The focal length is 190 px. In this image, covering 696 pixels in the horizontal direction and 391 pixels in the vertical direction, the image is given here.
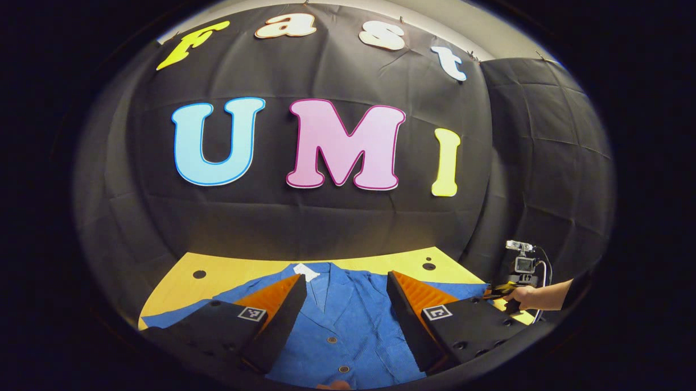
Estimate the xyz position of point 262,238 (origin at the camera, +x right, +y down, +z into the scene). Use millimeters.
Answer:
(-281, 162, 537)

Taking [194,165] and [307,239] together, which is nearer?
[194,165]

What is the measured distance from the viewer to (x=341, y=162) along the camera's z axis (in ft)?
1.780

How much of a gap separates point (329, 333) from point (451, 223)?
0.761 m

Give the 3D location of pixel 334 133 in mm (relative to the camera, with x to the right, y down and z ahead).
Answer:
(-40, -212, 514)

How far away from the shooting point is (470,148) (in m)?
0.697

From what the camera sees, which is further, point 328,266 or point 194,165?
point 328,266

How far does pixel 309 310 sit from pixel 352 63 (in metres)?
0.897

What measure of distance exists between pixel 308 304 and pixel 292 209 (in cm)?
33.7

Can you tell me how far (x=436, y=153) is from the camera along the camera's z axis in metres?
0.641

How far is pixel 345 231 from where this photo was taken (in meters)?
0.624

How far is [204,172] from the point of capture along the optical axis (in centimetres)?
41.1

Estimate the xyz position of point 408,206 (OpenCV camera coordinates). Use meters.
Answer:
(0.230, 0.045, 0.665)

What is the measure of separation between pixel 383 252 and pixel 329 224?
0.928 ft

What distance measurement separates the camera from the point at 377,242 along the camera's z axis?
0.681 meters

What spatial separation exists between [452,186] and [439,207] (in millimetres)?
120

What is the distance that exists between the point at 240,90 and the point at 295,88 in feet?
0.566

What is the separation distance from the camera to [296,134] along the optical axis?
488mm

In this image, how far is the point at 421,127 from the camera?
0.593m

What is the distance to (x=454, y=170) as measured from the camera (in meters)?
0.690

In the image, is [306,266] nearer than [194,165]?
No
